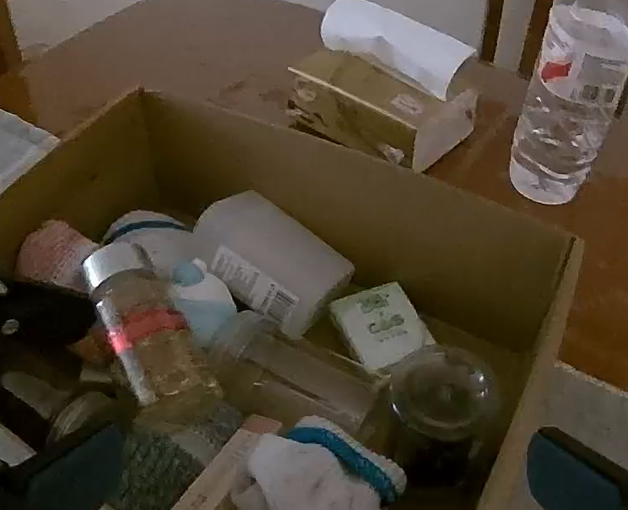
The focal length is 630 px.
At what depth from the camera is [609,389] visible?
356 mm

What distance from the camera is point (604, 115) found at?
0.407 meters

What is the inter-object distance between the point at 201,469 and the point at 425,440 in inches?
4.30

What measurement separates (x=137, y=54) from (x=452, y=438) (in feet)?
1.771

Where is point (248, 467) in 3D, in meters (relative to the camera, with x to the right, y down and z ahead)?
(-0.028, 0.090, 0.254)

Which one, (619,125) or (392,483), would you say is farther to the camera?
(619,125)

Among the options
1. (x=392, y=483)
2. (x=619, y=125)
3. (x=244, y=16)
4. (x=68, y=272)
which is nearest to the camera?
(x=392, y=483)

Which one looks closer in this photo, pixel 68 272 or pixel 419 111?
pixel 68 272

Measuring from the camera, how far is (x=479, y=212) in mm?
318

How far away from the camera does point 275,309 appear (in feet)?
1.127

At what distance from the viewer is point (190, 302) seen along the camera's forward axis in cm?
32.2

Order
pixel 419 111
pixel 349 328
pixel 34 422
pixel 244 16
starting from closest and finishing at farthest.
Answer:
pixel 34 422 → pixel 349 328 → pixel 419 111 → pixel 244 16

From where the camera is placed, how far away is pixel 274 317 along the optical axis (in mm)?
344

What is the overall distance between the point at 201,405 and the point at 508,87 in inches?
18.23

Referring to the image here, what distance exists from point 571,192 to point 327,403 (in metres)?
0.283

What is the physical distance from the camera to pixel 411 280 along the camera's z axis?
377mm

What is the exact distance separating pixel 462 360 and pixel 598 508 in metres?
0.187

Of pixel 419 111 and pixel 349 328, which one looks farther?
pixel 419 111

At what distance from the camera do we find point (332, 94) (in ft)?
1.593

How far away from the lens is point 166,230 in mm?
390

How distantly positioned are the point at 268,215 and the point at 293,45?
34.1 centimetres

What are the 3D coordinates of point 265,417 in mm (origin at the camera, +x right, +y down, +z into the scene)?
(-25, 82, 309)

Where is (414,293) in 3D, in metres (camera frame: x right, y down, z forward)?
(0.061, 0.023, 0.383)
